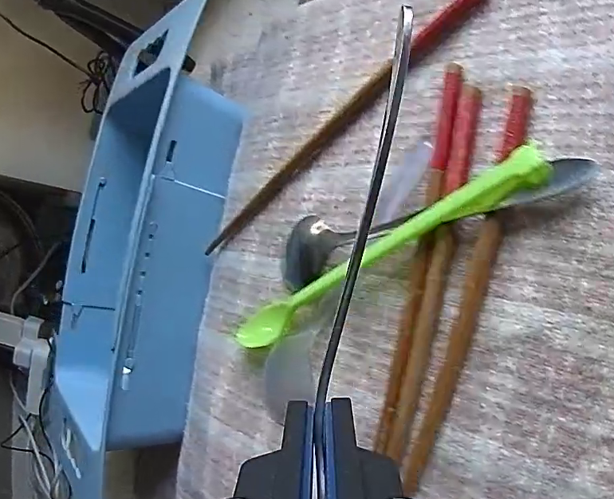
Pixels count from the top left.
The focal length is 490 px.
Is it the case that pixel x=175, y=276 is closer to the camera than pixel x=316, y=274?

no

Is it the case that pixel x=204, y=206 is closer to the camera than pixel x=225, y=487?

no

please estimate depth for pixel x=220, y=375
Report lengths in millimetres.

271

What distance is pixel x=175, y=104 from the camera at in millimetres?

287

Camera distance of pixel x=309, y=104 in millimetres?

258

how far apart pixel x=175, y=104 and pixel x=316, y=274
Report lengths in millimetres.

148

